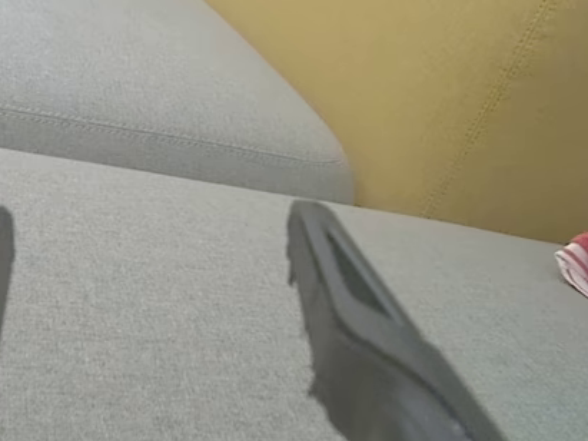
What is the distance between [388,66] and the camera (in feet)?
2.702

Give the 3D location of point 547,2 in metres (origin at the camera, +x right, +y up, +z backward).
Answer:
(0.232, 0.205, -0.696)

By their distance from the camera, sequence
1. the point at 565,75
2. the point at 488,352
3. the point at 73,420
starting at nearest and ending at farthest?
the point at 73,420, the point at 488,352, the point at 565,75

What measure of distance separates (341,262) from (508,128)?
68.7cm

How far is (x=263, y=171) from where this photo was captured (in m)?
0.699

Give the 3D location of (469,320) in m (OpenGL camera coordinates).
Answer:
(0.100, -0.057, -0.445)

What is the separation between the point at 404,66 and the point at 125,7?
1.099ft

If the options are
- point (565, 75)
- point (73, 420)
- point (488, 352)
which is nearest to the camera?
point (73, 420)

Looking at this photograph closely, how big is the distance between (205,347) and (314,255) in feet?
0.765

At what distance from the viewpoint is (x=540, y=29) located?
70.1cm

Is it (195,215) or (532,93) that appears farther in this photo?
(532,93)

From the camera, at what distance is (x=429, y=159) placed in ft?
2.545

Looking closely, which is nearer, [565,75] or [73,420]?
[73,420]

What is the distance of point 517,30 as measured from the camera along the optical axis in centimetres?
70.7

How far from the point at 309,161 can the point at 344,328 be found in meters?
0.659

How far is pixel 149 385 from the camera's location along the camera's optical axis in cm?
28.5

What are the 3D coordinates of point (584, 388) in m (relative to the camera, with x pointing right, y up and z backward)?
(0.156, -0.091, -0.429)

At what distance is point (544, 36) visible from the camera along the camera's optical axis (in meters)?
0.704

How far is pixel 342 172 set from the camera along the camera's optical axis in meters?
0.779

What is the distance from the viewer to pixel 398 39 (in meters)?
0.818

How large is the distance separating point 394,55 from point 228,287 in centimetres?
52.1

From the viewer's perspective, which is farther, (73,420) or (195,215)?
(195,215)
